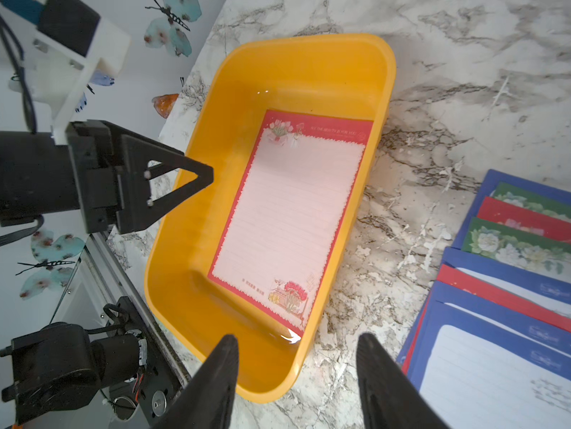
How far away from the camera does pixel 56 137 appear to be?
6.27 inches

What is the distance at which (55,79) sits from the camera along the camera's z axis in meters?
0.155

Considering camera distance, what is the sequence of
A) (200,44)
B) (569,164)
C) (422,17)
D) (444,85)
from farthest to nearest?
(200,44) > (422,17) > (444,85) > (569,164)

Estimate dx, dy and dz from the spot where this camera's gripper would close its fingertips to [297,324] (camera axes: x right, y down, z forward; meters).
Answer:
(0.011, 0.069, 0.183)

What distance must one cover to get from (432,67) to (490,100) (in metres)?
0.071

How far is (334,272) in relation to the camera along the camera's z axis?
0.208m

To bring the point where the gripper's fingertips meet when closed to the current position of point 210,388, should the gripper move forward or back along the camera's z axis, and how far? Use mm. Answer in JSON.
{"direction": "back", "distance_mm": 26}

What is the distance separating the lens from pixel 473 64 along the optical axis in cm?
25.0

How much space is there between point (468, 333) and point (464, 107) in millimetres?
206

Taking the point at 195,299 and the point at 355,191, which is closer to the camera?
the point at 355,191

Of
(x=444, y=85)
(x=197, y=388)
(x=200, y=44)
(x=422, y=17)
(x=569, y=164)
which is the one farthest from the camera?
(x=200, y=44)

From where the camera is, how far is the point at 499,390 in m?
0.192

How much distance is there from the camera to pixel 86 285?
517 mm

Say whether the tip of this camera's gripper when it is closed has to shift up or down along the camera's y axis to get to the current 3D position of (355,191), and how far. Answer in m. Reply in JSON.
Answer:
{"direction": "up", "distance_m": 0.069}

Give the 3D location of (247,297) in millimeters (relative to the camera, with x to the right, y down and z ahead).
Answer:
(-50, 102, 319)

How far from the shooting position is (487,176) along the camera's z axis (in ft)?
0.738

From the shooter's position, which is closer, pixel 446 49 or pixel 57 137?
pixel 57 137

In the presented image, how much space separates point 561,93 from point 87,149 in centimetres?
38.7

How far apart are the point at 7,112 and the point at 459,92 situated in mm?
649

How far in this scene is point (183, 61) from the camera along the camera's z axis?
0.544 m

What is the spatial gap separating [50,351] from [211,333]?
19.3 centimetres

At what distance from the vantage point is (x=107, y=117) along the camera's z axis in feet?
1.598

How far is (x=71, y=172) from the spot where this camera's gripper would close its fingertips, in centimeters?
17.6

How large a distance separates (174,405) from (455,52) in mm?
365

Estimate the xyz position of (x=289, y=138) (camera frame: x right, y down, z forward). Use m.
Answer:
(0.007, -0.098, 0.332)

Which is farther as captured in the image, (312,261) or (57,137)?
(312,261)

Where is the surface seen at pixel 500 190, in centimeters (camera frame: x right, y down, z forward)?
(19.9, -2.1, 21.7)
